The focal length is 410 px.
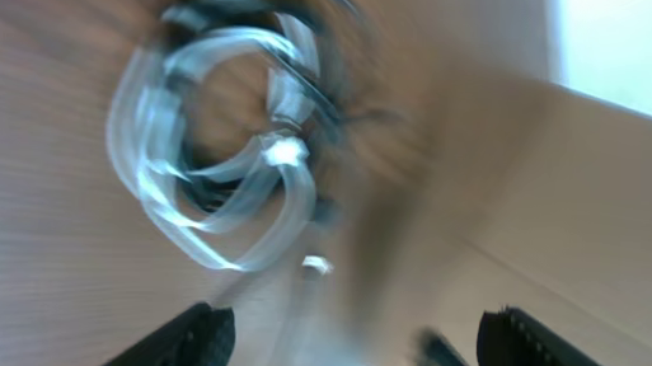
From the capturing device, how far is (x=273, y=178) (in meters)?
0.294

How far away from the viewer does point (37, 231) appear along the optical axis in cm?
19.2

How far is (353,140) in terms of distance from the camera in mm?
350

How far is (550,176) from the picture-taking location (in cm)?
88.7

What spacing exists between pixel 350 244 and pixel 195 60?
0.277 meters

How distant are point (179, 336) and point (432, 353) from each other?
300mm

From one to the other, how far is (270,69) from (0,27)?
0.412ft

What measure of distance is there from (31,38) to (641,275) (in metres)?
0.987

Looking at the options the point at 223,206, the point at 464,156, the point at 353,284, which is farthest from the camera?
the point at 464,156

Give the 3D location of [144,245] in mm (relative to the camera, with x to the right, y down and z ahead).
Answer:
(-101, 35, 238)

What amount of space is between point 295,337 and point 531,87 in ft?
1.955

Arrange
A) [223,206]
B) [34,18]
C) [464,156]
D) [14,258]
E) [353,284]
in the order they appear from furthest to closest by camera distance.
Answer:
[464,156]
[353,284]
[223,206]
[14,258]
[34,18]

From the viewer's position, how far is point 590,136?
85.6 centimetres

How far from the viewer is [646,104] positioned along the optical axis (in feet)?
2.554

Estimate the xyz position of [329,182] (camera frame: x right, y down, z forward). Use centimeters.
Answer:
(0.4, -0.1, 35.3)

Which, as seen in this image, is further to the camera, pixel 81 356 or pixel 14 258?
pixel 81 356

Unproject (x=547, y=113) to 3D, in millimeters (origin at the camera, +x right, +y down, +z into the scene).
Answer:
(509, -160, 909)

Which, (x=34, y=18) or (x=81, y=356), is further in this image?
(x=81, y=356)

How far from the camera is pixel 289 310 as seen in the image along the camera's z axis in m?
0.401

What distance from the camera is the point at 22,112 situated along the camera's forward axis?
0.166 m

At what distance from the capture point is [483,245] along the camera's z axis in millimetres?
940

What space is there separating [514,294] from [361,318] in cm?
49.5

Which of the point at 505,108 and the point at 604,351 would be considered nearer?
the point at 505,108
